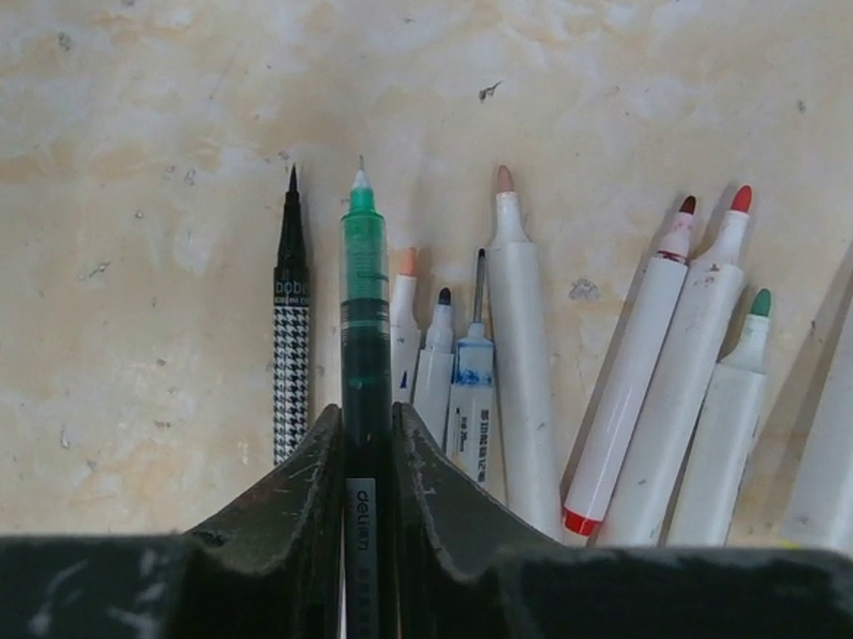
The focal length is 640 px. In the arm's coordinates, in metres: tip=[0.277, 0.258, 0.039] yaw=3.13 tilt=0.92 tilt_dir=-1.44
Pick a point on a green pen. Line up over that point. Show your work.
Green pen: at (363, 299)
Where the gripper would land: (390, 410)
Gap right in the image ≈ 0.004 m
Gap up in the image ≈ 0.026 m
Image right, in the arm's axes = (cos(yaw), sin(yaw)) = (cos(3.13), sin(3.13)) = (-1.000, 0.012)
Image up, in the arm's axes = (-sin(yaw), cos(yaw)) = (-0.012, -1.000)
Move = gap right × image right + gap up × image up = 0.004 × (-1.000, 0.012) + 0.026 × (-0.012, -1.000) = (-0.004, -0.026) m
New position = tip + move = (0.277, 0.258) + (-0.004, -0.026) = (0.273, 0.232) m
Length of the move = √((-0.004)² + (-0.026)²) = 0.026 m
Lined up before the move (within 0.02 m)? 0.026 ≥ 0.02, so no
